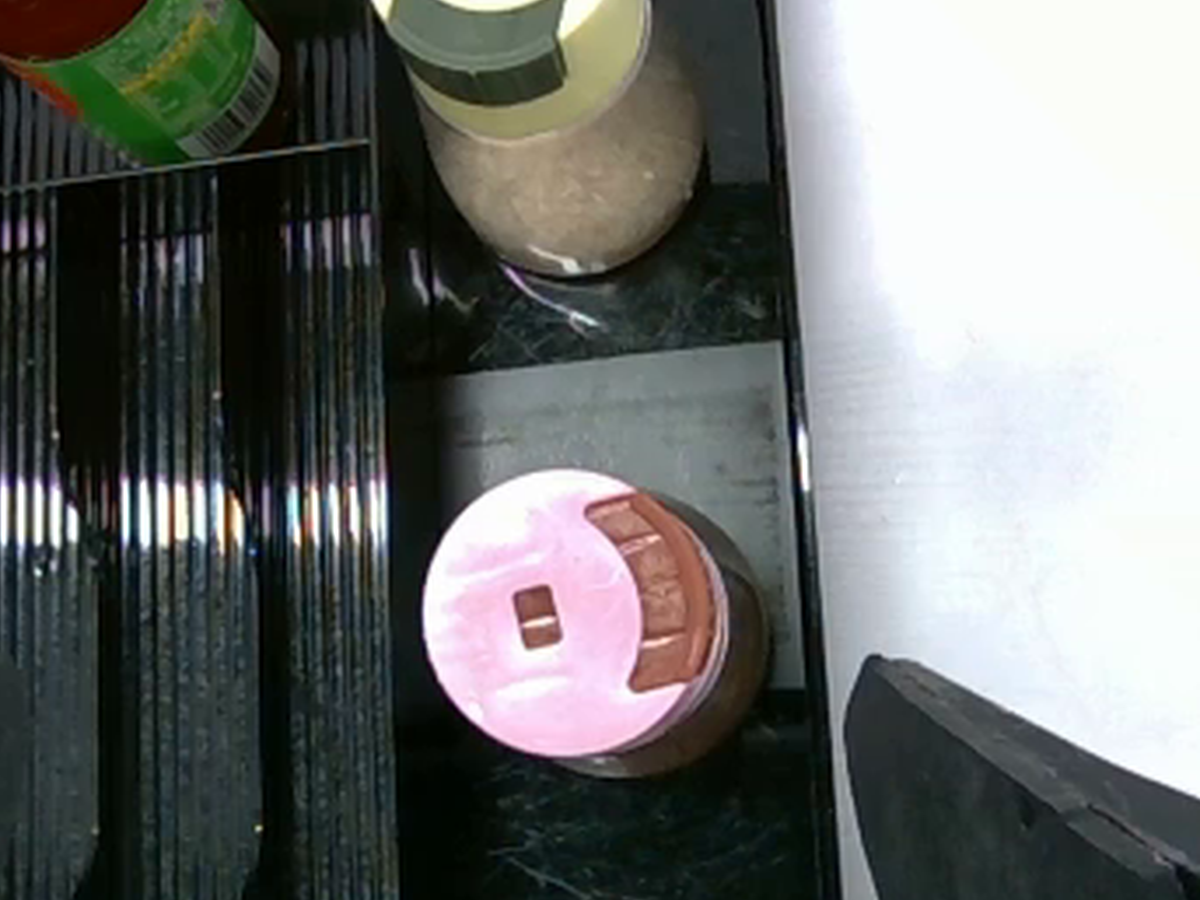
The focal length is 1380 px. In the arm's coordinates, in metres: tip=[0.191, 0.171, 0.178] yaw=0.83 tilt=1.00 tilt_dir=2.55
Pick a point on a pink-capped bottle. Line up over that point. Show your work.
Pink-capped bottle: at (572, 621)
Spot straight below the gripper: (542, 680)
Error right in the image ≈ 0.005 m
Error up in the image ≈ 0.010 m
Image right, in the arm's axes = (cos(yaw), sin(yaw)) = (cos(0.83), sin(0.83)) = (0.675, 0.738)
Image up, in the arm's axes = (-sin(yaw), cos(yaw)) = (-0.738, 0.675)
Move = error right × image right + error up × image up = 0.005 × (0.675, 0.738) + 0.010 × (-0.738, 0.675) = (-0.004, 0.010) m
Goal = tip + move = (0.191, 0.171) + (-0.004, 0.010) = (0.187, 0.181) m
Length of the move = √((-0.004)² + 0.010²) = 0.011 m
Lined up before moving (within 0.02 m)? 0.011 < 0.02, so yes
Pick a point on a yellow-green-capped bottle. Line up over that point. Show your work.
Yellow-green-capped bottle: at (512, 8)
Spot straight below the gripper: (542, 680)
Error right in the image ≈ -0.005 m
Error up in the image ≈ 0.115 m
Image right, in the arm's axes = (cos(yaw), sin(yaw)) = (cos(0.83), sin(0.83)) = (0.675, 0.738)
Image up, in the arm's axes = (-sin(yaw), cos(yaw)) = (-0.738, 0.675)
Move = error right × image right + error up × image up = -0.005 × (0.675, 0.738) + 0.115 × (-0.738, 0.675) = (-0.088, 0.074) m
Goal = tip + move = (0.191, 0.171) + (-0.088, 0.074) = (0.103, 0.245) m
Length of the move = √((-0.088)² + 0.074²) = 0.115 m
Lined up before moving (within 0.02 m)? 0.115 ≥ 0.02, so no
